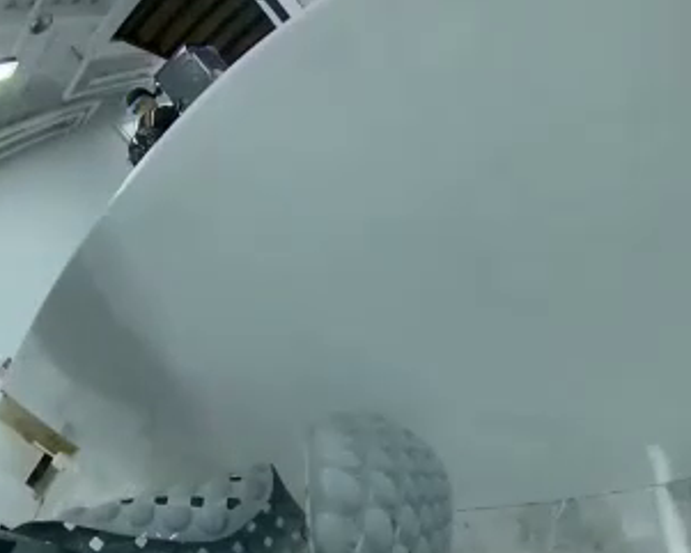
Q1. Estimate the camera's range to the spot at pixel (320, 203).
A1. I'd say 10.4 in.

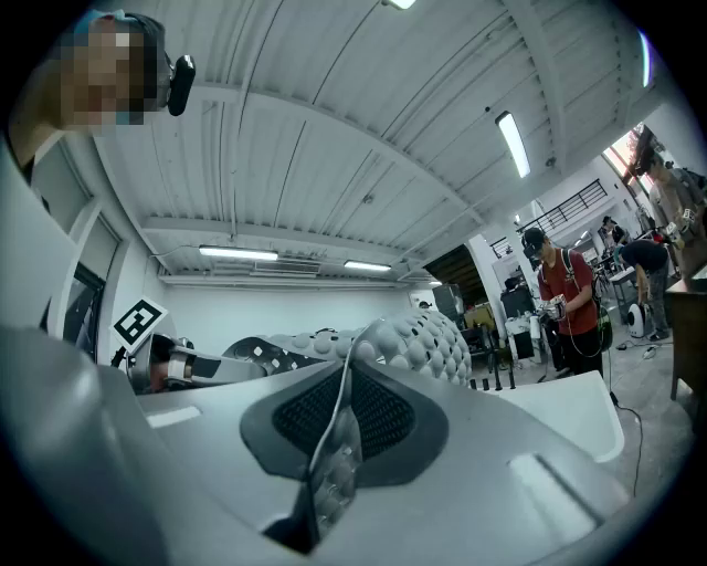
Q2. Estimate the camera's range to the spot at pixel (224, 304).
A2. I'd say 121.1 in.

